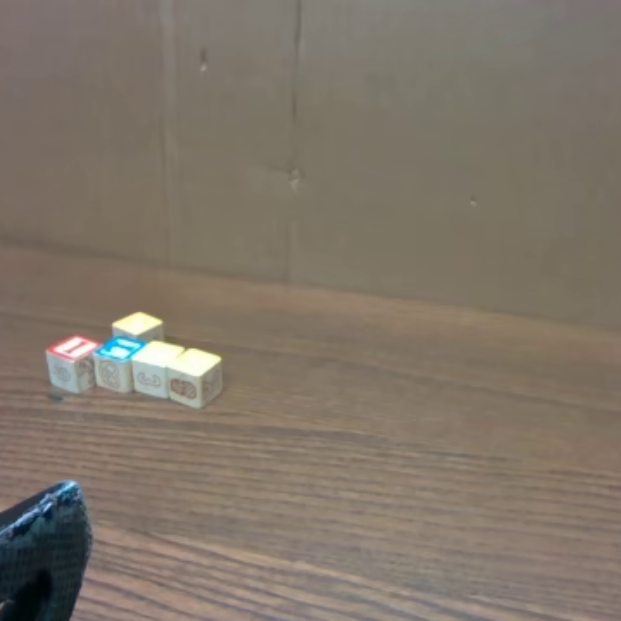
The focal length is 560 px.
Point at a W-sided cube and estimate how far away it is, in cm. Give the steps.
Pixel: (71, 363)
Endpoints: (67, 389), (74, 336)
Size in pixels = sqrt((74 - 67)^2 + (389 - 336)^2) = 53 px
Actual size: about 4.1 cm
Depth = focal length * actual size / size in pixels = 560 * 4.1 / 53 = 43.3 cm
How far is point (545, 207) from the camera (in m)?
0.568
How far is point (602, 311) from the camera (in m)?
0.601
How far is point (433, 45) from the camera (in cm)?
52.6
